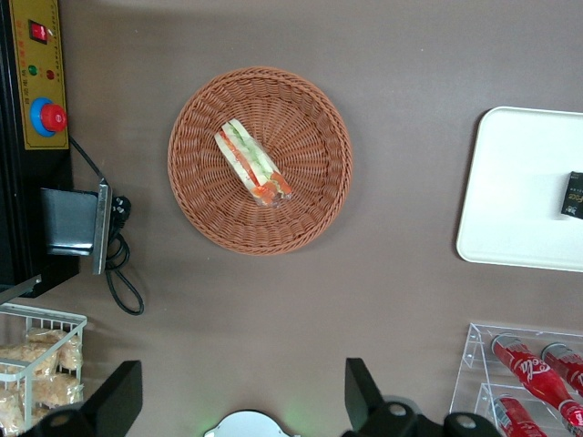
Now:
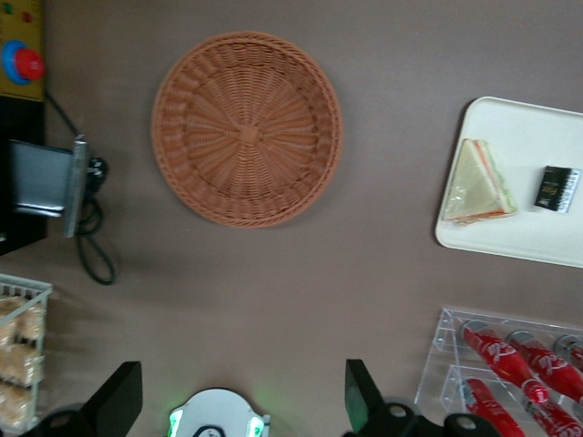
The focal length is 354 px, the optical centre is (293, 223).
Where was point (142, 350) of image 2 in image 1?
[173, 375]
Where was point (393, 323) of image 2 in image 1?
[419, 340]
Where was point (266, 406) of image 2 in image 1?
[296, 426]
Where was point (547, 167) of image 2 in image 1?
[572, 174]
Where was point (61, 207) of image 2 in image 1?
[90, 245]
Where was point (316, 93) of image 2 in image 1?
[323, 119]
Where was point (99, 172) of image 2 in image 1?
[122, 210]
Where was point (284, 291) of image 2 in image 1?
[306, 313]
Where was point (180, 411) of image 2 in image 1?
[212, 434]
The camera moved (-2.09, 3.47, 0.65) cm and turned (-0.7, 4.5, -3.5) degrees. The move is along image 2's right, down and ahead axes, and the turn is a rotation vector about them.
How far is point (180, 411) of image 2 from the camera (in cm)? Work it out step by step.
Match in image 1: (212, 434)
Lens distortion: small
With the camera's turn undone = (212, 434) rotated by (0.7, -4.5, 3.5) degrees = (170, 427)
Shift in y = 427 - 411 = 16 px
Pixels from centre = 427 - 223 = 204 px
Depth = (focal length · move down - pixels from centre · move ahead) / shift = (354 · 3.47 - 204 · 0.65) / 16 = (1228.38 - 132.6) / 16 = 1095.78 / 16 = 68.5 cm
